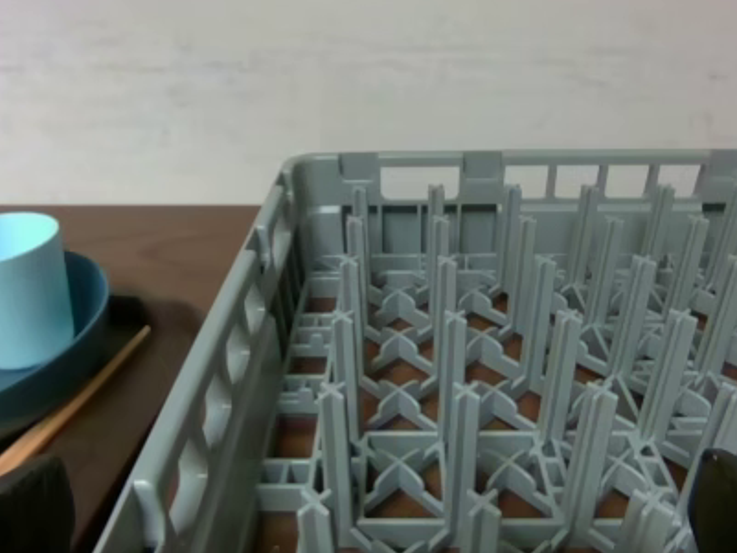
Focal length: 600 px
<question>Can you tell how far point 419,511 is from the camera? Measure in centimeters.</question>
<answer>28.7</answer>
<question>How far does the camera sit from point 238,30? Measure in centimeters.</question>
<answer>55.1</answer>
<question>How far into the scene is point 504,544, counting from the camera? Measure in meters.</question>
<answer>0.257</answer>
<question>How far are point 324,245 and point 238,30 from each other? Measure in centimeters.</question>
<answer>22.6</answer>
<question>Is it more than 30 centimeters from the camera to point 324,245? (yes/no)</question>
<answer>Yes.</answer>
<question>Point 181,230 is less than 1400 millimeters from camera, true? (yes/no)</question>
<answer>Yes.</answer>
